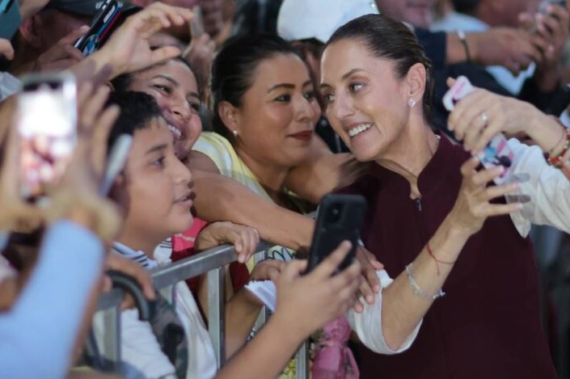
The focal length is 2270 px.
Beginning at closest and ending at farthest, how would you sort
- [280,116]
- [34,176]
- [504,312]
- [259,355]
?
[34,176] < [259,355] < [504,312] < [280,116]

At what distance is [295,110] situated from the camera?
725 cm

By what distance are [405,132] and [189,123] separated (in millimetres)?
664

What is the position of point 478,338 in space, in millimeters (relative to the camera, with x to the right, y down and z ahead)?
(502, 386, 5912)

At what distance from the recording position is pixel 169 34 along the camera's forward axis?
8829 millimetres

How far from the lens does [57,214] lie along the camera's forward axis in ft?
11.9

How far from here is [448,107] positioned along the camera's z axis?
510 centimetres

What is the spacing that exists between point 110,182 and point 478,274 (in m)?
2.25

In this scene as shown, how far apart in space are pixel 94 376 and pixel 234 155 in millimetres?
3131

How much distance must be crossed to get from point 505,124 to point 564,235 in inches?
198

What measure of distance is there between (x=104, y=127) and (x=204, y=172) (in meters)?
2.53

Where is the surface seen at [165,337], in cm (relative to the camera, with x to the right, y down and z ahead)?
(-25, 31, 471)

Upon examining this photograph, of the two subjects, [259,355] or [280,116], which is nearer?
[259,355]

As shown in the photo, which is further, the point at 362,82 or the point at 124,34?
the point at 362,82

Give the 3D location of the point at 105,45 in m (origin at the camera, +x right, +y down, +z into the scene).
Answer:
(-0.40, -0.32, 5.08)

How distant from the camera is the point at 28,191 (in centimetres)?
365

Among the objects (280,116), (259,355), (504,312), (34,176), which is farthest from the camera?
(280,116)

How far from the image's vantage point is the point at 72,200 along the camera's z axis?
360cm

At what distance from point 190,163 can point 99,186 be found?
2794mm

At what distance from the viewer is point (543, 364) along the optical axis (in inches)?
237

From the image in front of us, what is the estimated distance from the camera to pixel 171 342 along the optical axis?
4.75 m

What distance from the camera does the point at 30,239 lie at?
452cm

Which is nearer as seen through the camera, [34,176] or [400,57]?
[34,176]
